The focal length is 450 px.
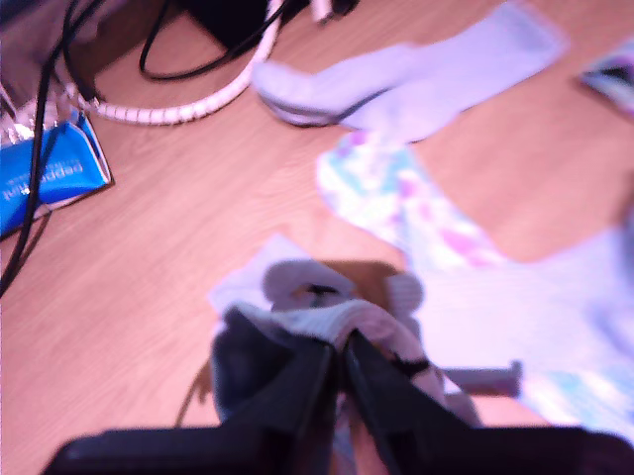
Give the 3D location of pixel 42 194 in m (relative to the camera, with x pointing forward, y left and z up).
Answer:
(0.357, 0.223, 0.038)

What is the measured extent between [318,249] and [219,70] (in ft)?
0.660

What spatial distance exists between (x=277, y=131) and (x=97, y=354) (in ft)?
0.714

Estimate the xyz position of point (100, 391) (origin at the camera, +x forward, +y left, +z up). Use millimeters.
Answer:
(312, 154, -103)

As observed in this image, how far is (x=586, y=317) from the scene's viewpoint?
269 millimetres

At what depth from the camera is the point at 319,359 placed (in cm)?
10.7

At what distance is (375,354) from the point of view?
10.9 centimetres

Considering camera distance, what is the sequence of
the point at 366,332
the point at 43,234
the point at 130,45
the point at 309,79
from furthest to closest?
the point at 130,45 → the point at 43,234 → the point at 309,79 → the point at 366,332

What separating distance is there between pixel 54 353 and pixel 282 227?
190 millimetres

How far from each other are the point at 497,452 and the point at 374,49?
15.05 inches

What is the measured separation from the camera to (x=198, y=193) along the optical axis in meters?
0.360

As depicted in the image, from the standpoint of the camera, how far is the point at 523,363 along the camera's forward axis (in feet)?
0.864

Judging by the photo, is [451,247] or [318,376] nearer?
[318,376]

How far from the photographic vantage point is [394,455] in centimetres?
6.9

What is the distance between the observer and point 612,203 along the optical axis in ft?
0.987

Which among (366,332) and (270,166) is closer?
(366,332)

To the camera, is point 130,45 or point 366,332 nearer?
point 366,332

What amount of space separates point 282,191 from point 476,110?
16.2 centimetres

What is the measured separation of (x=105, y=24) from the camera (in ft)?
1.488

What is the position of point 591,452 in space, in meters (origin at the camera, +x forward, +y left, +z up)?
(0.053, -0.031, -0.025)

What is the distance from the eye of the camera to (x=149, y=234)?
1.160 feet

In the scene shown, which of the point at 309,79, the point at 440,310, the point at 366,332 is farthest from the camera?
the point at 309,79

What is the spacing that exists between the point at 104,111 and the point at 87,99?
0.097 ft
